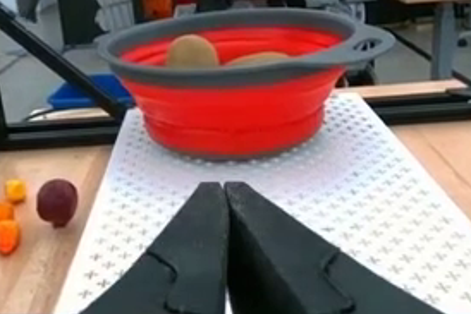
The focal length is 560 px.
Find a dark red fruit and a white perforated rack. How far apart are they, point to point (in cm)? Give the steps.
Dark red fruit: at (57, 194), depth ≈ 59.6 cm
White perforated rack: at (348, 181), depth ≈ 35.8 cm
Difference across the image ≈ 23.9 cm
Depth difference = 59.6 − 35.8 = 23.8 cm
Straight-line distance = √(difference across the image² + depth difference²) = √(23.9² + 23.8²) = 33.7 cm
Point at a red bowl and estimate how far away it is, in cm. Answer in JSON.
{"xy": [241, 112], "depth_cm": 36.4}
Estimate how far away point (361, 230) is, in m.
0.305
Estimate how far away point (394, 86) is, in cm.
91.1
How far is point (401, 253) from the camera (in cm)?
28.3
